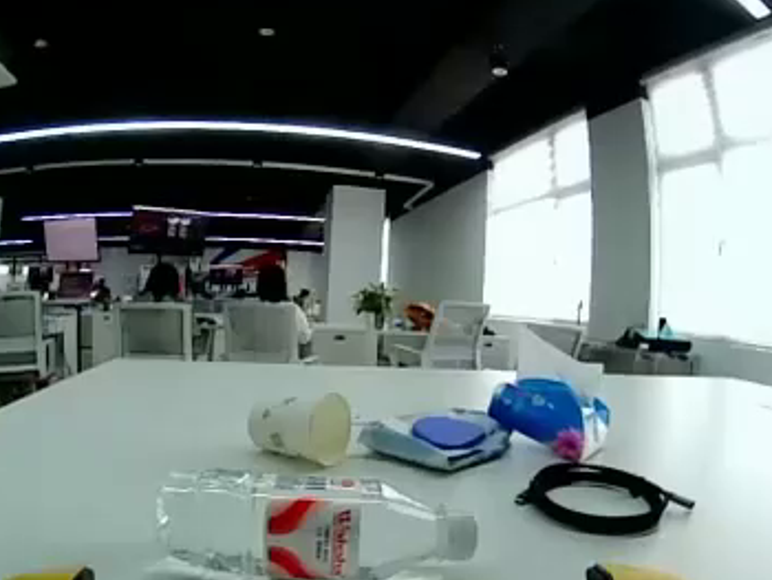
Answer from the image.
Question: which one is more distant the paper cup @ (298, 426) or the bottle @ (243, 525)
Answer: The farther one is the paper cup.

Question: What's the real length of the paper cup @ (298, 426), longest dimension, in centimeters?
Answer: Roughly 10.0 cm.

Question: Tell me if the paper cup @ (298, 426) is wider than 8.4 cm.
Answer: No.

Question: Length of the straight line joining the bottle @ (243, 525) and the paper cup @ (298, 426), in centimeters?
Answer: About 20.6 cm.

